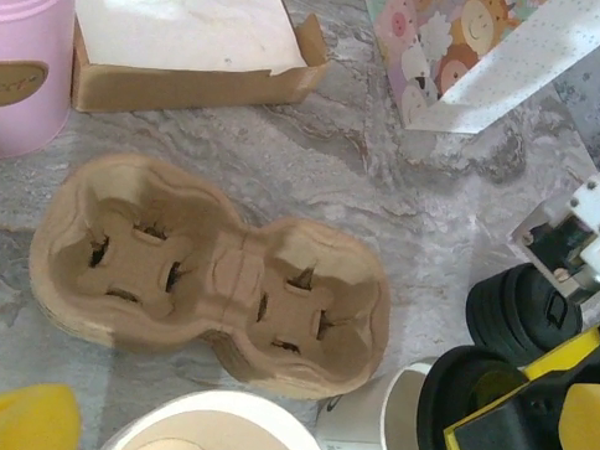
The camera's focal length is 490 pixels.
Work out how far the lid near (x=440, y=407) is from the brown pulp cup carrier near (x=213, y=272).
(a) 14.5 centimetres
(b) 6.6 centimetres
(a) 14.5 centimetres
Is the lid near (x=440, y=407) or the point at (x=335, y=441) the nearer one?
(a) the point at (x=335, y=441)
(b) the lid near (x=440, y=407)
(b) the lid near (x=440, y=407)
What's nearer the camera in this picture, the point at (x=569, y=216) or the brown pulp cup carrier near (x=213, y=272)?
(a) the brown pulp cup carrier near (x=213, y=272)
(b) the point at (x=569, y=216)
(b) the point at (x=569, y=216)
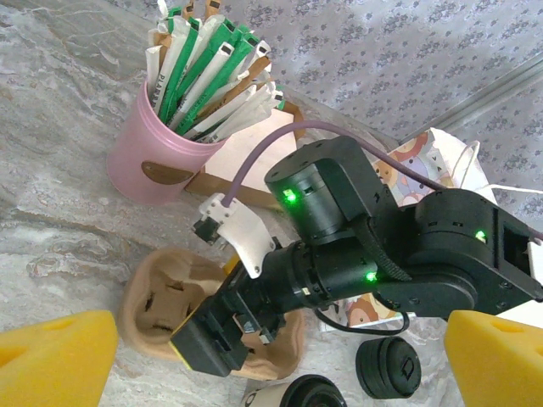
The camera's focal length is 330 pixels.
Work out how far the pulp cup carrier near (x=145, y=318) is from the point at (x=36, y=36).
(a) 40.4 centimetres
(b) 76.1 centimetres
(a) 40.4 centimetres
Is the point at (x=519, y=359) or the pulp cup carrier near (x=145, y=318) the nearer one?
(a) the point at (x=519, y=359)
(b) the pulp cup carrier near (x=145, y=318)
(a) the point at (x=519, y=359)
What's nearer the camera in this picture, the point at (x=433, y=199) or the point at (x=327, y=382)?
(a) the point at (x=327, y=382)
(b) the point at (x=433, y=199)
(b) the point at (x=433, y=199)
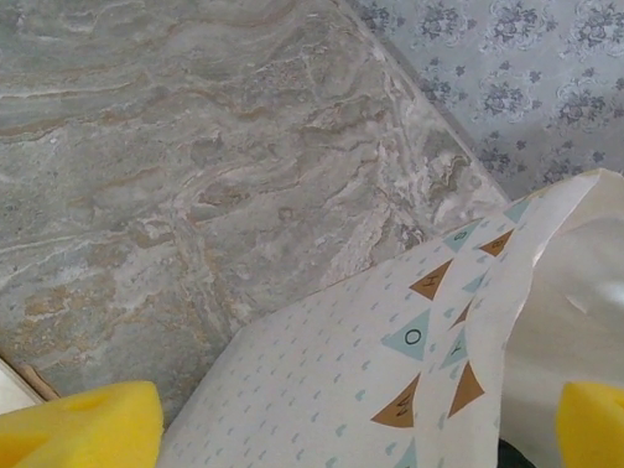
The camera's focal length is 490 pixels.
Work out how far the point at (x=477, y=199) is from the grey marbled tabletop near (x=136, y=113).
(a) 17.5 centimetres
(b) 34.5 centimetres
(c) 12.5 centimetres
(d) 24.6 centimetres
(b) 34.5 centimetres
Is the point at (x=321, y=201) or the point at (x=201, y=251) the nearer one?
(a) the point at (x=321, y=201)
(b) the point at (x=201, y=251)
(b) the point at (x=201, y=251)
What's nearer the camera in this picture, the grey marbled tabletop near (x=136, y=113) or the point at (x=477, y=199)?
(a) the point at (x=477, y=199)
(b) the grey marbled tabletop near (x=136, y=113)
(b) the grey marbled tabletop near (x=136, y=113)
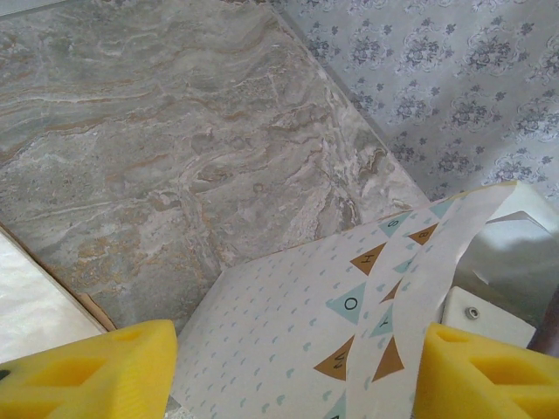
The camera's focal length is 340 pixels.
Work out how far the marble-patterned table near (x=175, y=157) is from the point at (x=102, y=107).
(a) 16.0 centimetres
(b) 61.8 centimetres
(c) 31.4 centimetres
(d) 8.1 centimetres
(d) 8.1 centimetres
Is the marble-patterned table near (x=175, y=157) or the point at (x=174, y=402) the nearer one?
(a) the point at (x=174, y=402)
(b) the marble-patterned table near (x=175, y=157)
(a) the point at (x=174, y=402)
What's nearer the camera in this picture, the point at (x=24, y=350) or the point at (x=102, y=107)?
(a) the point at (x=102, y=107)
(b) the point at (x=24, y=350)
(b) the point at (x=24, y=350)
